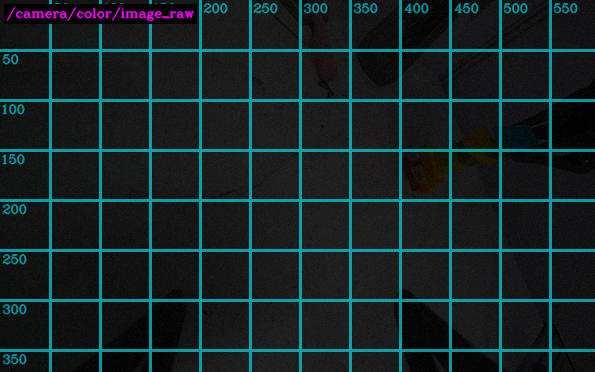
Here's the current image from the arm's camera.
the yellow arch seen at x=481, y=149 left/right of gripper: Right
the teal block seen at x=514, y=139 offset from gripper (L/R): Right: 0.289 m
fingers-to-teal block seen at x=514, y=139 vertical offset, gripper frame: Up: 0.015 m
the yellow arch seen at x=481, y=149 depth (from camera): 0.287 m
